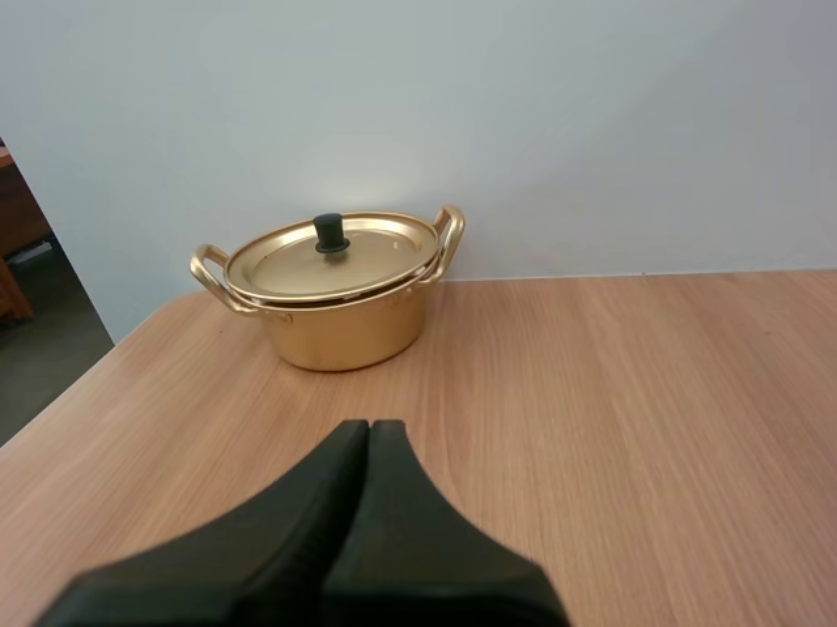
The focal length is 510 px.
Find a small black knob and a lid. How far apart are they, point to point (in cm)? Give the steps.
Small black knob: at (330, 222), depth ≈ 38.8 cm
Lid: at (332, 255), depth ≈ 39.7 cm
Offset across the image ≈ 2.4 cm
Depth offset = 39.7 - 38.8 = 0.9 cm
Straight-line distance = √(offset across the image² + depth offset²) = √(2.4² + 0.9²) = 2.6 cm
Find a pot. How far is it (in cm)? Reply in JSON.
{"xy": [338, 286], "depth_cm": 35.1}
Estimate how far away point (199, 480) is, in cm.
30.6
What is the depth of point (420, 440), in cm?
31.7
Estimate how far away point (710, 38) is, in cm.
37.7
